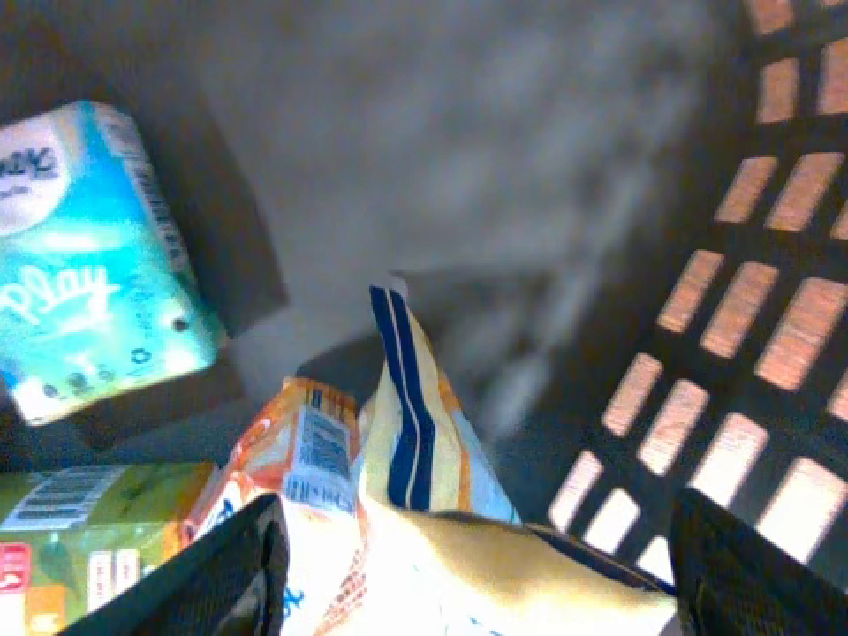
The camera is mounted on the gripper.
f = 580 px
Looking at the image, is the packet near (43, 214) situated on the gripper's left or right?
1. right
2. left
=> 2
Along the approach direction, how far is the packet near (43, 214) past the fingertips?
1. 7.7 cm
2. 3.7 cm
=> 1
